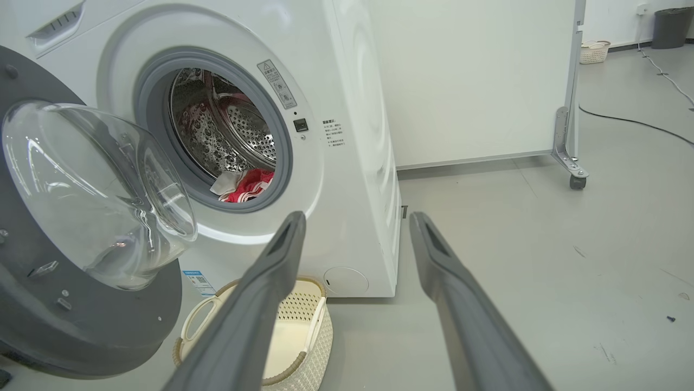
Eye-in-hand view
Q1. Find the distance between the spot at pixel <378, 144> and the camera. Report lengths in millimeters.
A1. Approximately 640 millimeters

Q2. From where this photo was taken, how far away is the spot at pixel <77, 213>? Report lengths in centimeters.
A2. Approximately 29.1 centimeters

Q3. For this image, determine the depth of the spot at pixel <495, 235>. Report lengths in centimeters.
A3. Approximately 80.4 centimeters

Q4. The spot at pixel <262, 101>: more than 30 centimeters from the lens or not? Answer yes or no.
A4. Yes

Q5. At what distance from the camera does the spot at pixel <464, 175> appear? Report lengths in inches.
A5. Approximately 44.6 inches

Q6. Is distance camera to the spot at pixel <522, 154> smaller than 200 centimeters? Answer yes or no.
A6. Yes

